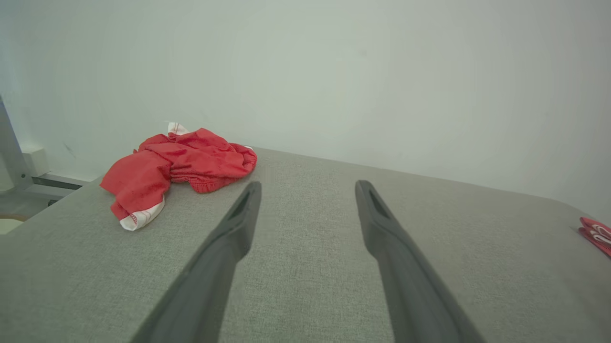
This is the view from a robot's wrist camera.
- How far is pixel (362,45) from where the picture was taken? Report lengths in m.
- 0.569 m
- How far into the scene is pixel (130,296), counting from the camera? Report lengths in m.
- 0.193 m
- How far does pixel (112,247) lie from the point of view of this shot? Report lengths in m.
- 0.230 m
- What's the camera's distance to pixel (384,130)? Report lengths in m.
- 0.656 m
- Depth comparison between pixel (81,193) and pixel (520,119): which is farther?
- Pixel (520,119)
- Tell me how far it is between pixel (362,45) and pixel (520,119). Report lengths in m.
- 0.498 m
- Are the camera and pixel (498,43) separated by more than 0.4 m?
- Yep
